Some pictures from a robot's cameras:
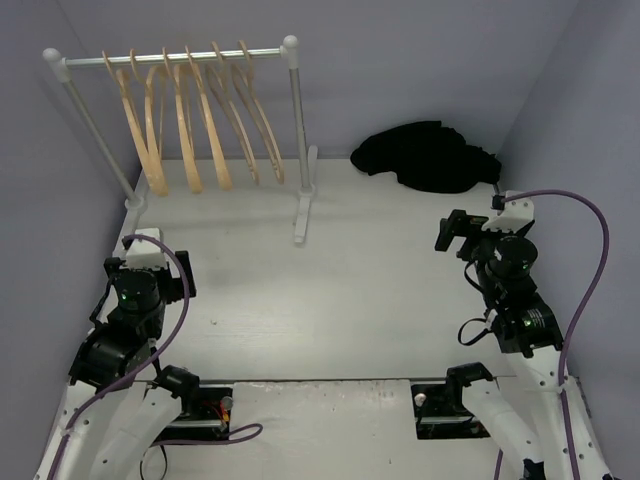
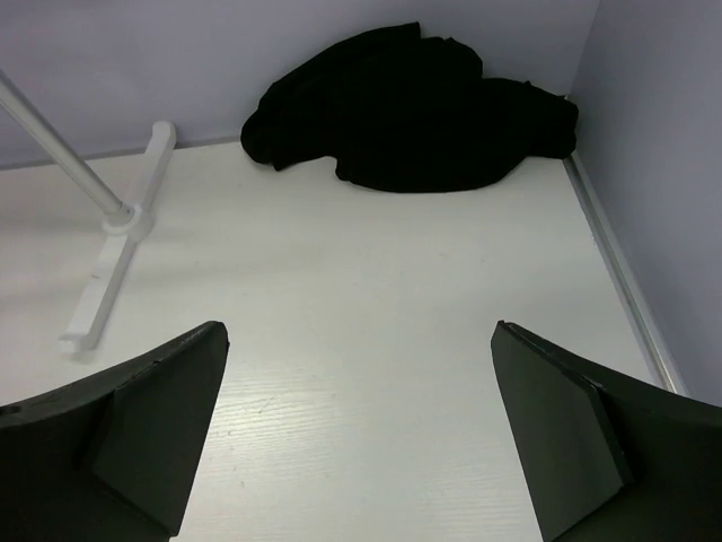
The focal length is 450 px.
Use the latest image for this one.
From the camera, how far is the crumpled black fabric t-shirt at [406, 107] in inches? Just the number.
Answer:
22.1
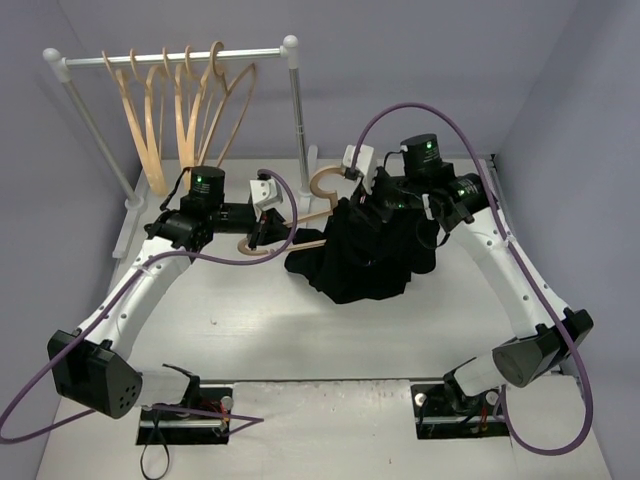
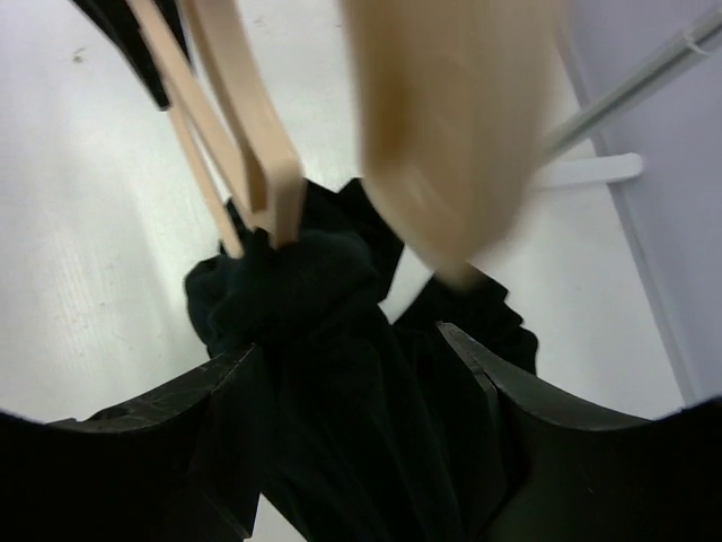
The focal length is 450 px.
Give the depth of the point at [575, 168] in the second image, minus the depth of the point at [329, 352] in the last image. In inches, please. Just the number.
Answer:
17.5
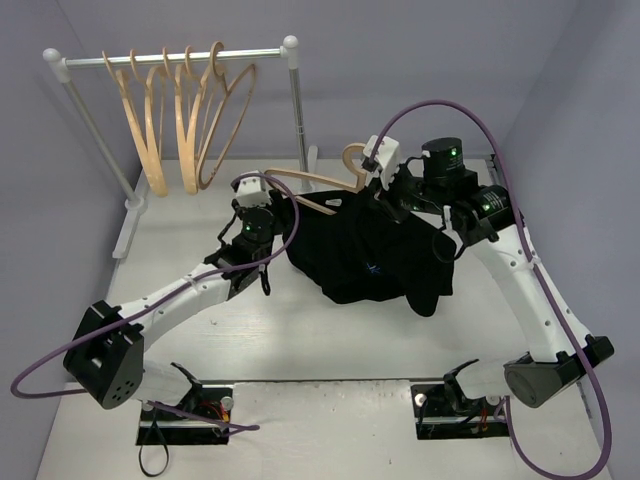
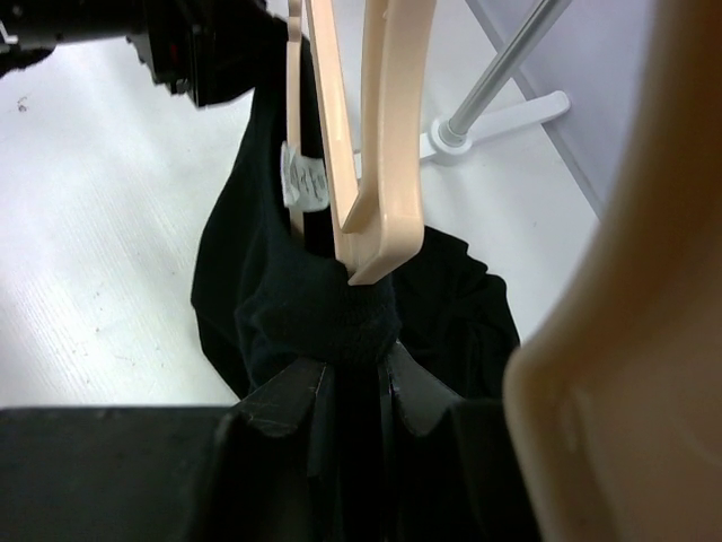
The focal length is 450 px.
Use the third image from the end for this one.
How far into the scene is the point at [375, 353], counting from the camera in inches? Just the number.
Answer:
6.1
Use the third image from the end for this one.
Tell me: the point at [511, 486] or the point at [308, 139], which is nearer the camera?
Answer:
point at [511, 486]
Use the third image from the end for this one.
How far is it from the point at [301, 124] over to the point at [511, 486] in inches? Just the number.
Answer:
18.1
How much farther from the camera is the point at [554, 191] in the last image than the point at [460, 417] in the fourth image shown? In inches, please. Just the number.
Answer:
18.8
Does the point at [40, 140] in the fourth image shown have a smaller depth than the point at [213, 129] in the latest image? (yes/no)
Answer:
yes
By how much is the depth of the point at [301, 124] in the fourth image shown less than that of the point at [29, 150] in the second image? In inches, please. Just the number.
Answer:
8.7
